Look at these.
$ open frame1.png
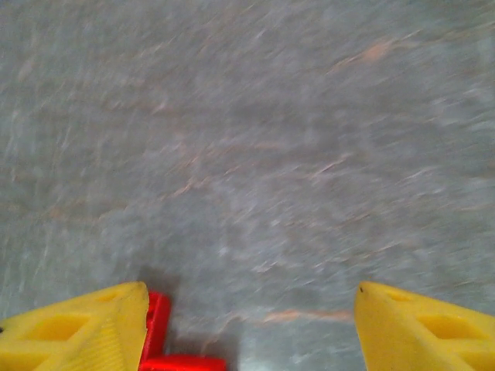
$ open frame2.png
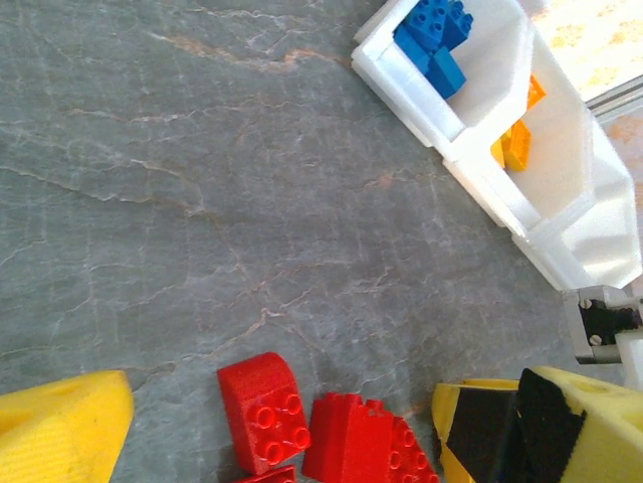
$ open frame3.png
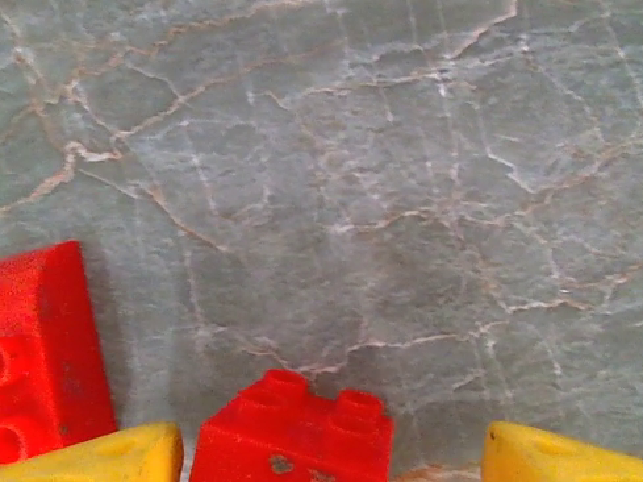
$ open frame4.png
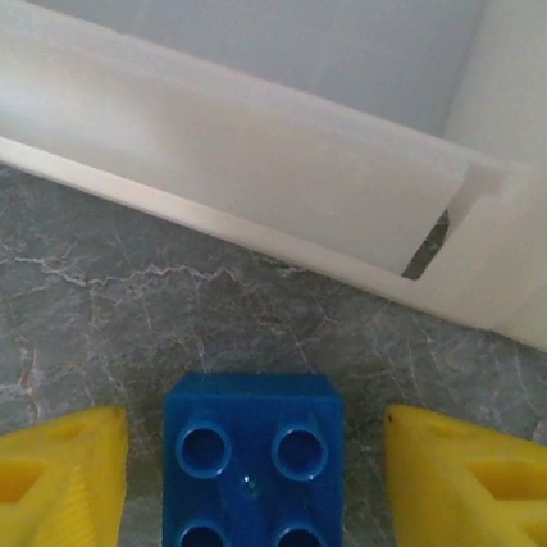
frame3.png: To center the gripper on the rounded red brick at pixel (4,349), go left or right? left
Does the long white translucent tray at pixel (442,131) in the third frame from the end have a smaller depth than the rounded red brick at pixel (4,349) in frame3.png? No
